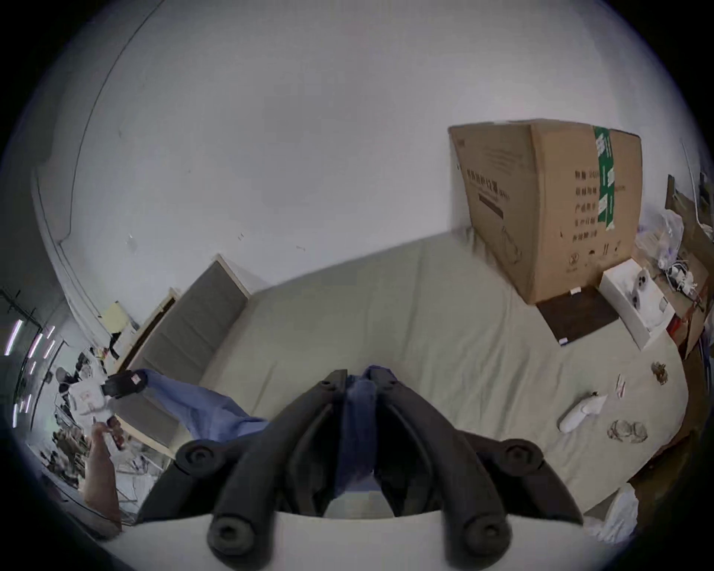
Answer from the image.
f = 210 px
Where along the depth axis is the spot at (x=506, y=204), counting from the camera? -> It's about 49.9 cm away.
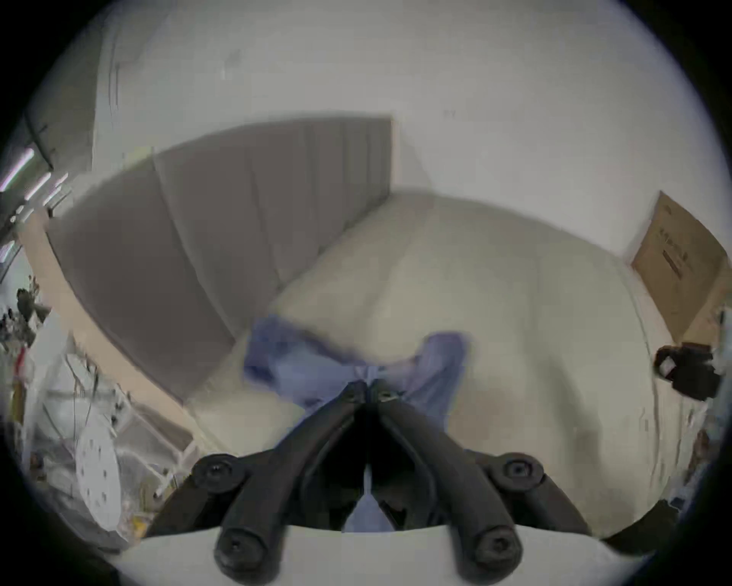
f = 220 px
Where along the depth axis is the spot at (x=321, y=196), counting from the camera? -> It's about 50.3 cm away.
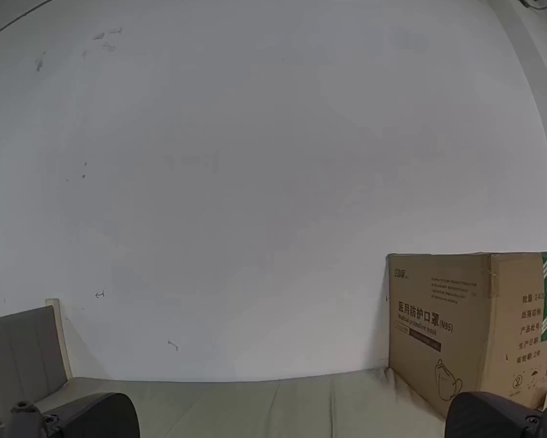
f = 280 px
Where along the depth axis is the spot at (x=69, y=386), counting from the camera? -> It's about 83.5 cm away.
